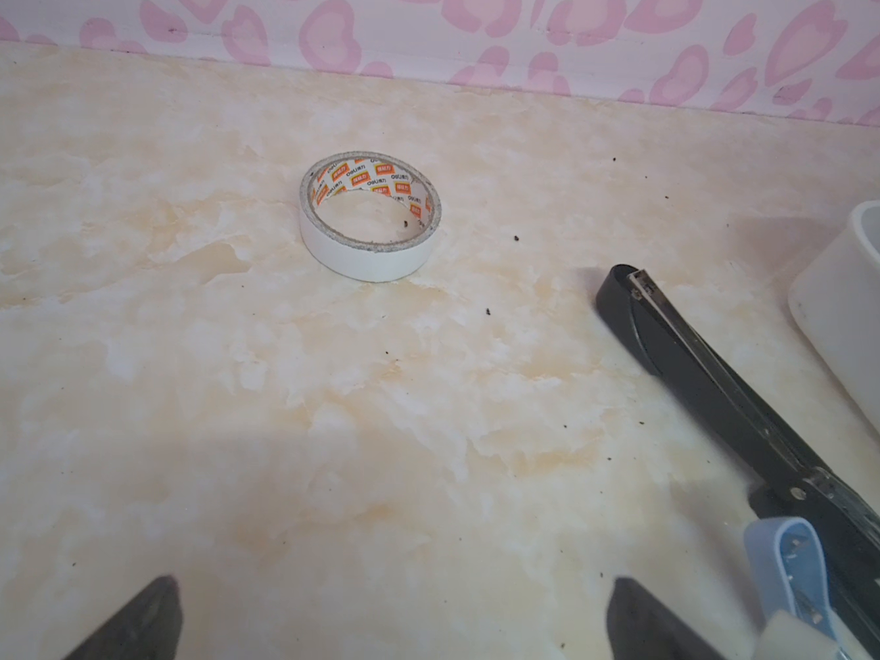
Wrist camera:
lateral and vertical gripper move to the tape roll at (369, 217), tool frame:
left: 1.1 cm, up: 2.7 cm
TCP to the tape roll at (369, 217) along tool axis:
25.3 cm
